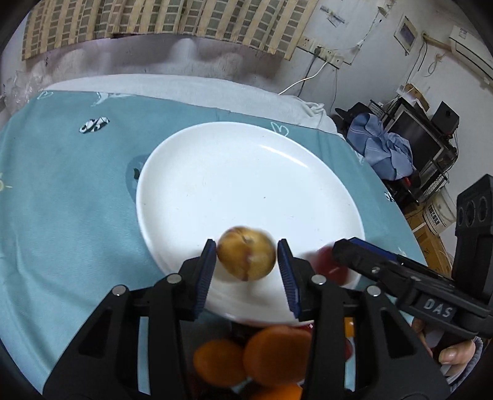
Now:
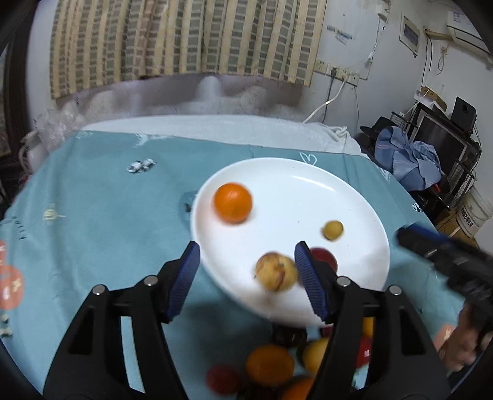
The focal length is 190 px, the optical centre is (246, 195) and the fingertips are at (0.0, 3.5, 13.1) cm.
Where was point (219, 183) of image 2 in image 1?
[175, 146]
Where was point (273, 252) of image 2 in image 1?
[240, 227]
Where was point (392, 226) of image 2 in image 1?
[364, 210]
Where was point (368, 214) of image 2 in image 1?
[341, 196]
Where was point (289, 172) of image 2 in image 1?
[257, 141]
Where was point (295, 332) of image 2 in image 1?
[254, 329]
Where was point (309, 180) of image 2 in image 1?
[279, 152]
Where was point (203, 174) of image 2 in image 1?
[160, 136]
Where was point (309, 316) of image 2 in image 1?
[275, 313]
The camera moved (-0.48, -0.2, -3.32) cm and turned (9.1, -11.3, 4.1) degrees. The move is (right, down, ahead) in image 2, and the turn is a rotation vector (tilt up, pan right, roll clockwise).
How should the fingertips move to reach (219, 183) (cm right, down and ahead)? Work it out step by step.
In image 1: (175, 146)
Lens distortion: small
Corrected for the turn = (175, 146) rotated by (-9.1, 11.3, -4.1) degrees = (215, 182)
Disparity in x = 215 - 219 = -4 px, too small to triangulate
Depth by eye ≈ 24.7 cm
Right of the camera = (x - centre x) · depth / focal length = (219 - 246) · 24.7 / 190 = -3.5 cm
Down from the camera = (y - centre y) · depth / focal length = (183 - 195) · 24.7 / 190 = -1.6 cm
From the fingertips = (right, down, depth) - fingertips = (-3.5, -1.6, 24.7) - (0.0, 3.5, 13.1) = (-3.5, -5.1, 11.6) cm
Between the fingers? no
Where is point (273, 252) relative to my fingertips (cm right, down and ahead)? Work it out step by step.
In image 1: (240, 227)
Lens distortion: too large to triangulate
Depth by eye ≈ 17.1 cm
Right of the camera ≈ 2.6 cm
Down from the camera ≈ 5.4 cm
From the fingertips = (right, down, depth) - fingertips = (2.6, 5.4, 17.1) - (0.0, 3.5, 13.1) = (2.6, 1.9, 4.0) cm
Between the fingers? no
